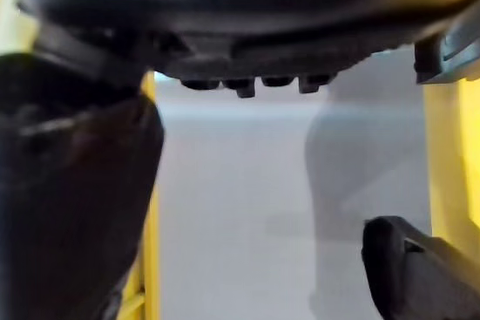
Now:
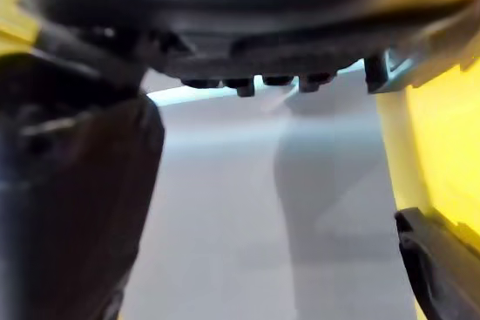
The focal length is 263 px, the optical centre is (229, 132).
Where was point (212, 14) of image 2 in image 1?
on the gripper
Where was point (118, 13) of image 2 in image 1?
on the gripper
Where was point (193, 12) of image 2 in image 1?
on the gripper
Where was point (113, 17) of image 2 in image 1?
on the gripper
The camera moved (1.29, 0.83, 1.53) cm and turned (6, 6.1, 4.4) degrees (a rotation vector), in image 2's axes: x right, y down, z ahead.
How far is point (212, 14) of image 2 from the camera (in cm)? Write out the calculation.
Match in image 1: it moves with the camera, so can't triangulate
Depth by eye ~ 5.3 cm
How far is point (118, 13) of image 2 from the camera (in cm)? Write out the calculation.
Match in image 1: it moves with the camera, so can't triangulate
Depth by eye ~ 5.3 cm
